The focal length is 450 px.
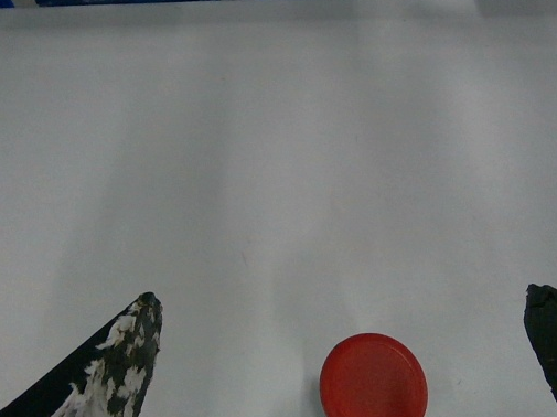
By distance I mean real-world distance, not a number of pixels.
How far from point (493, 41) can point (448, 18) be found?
0.05 metres

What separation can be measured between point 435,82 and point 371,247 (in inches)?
6.32

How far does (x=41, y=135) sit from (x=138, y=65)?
95mm

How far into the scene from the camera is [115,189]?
1.012ft

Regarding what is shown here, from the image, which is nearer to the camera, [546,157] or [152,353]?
[152,353]

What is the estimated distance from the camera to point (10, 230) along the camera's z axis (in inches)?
11.73

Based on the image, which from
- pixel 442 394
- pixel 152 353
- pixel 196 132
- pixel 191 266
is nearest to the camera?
pixel 152 353

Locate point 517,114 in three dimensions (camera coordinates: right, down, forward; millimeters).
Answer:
(178, -71, 321)

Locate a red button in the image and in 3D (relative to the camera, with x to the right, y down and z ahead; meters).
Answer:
(373, 389), at (0.034, 0.065, 0.158)

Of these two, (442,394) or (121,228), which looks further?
(121,228)

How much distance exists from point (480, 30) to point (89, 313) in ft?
1.23

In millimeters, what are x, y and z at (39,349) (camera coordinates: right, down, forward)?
(-131, 77, 253)

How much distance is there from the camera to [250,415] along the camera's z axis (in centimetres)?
22.2

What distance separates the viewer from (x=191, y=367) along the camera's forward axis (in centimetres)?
23.8

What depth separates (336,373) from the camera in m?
0.16

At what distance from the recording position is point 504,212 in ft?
0.90

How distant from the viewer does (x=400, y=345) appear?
16.7 cm

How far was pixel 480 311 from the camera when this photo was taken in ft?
0.79
